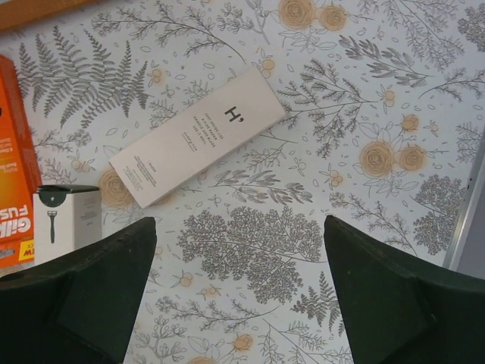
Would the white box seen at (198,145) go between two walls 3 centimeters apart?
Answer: no
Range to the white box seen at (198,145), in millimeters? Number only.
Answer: 278
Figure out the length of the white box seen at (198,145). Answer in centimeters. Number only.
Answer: 16.4
